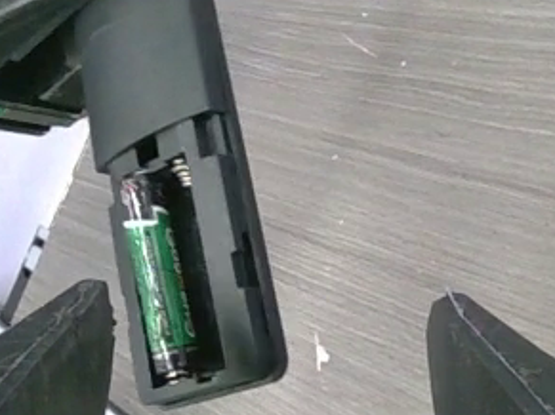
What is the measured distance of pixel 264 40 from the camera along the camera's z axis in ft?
2.01

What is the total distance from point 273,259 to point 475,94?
0.544ft

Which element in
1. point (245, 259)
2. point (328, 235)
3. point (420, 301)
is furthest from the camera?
point (328, 235)

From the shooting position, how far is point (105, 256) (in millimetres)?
654

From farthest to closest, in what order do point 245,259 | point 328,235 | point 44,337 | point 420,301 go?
point 328,235 > point 420,301 > point 245,259 > point 44,337

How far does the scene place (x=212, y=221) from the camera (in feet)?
0.55

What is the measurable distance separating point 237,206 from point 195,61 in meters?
0.03

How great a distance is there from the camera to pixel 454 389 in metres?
0.13

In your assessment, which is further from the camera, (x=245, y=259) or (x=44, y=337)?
(x=245, y=259)

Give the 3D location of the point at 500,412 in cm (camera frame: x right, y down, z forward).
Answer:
(2.8, 2.6, 10.3)

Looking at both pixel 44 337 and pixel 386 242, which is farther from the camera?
pixel 386 242

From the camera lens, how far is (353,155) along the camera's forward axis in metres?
0.52

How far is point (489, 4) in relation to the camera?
1.619 ft

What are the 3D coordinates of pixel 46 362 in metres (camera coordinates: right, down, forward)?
(-0.031, 0.021, 0.111)

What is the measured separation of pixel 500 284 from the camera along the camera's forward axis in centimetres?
43.3

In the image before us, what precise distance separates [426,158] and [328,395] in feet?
0.49

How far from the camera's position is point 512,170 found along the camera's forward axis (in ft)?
1.47

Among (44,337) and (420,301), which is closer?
(44,337)

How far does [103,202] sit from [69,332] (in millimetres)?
565

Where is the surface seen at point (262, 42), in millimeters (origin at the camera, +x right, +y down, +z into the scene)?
(-11, -122, 612)

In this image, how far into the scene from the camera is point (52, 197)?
0.74m

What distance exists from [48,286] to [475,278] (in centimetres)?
38.6

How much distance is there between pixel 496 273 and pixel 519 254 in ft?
0.05
